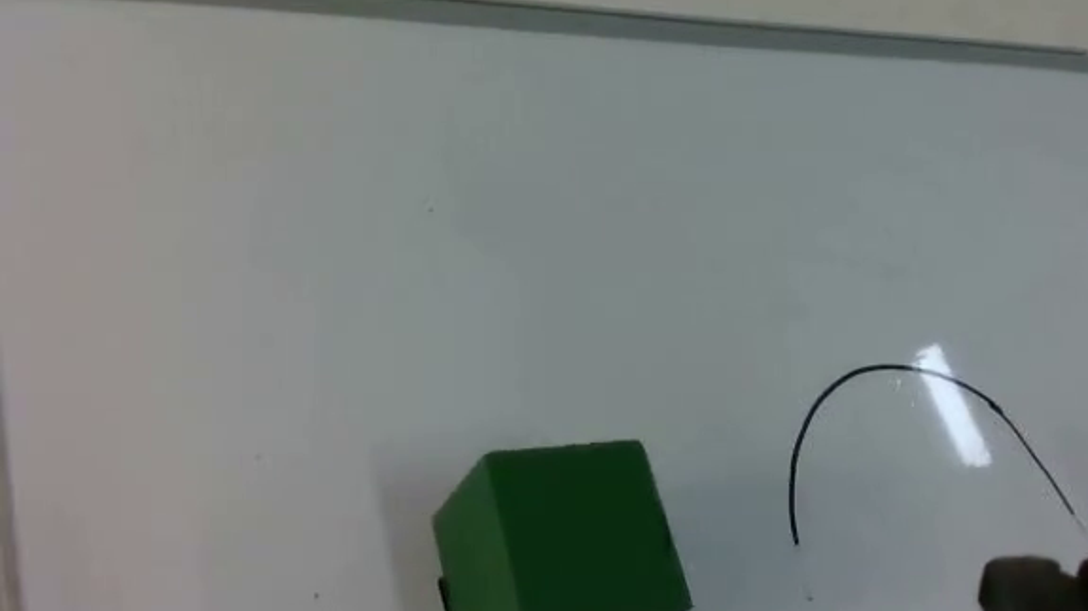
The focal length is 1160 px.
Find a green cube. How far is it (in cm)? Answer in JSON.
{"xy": [562, 558], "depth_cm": 30.3}
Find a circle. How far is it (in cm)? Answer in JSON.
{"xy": [909, 551], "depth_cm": 42.3}
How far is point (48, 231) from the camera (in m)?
0.352
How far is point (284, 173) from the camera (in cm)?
39.8
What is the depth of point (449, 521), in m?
0.336
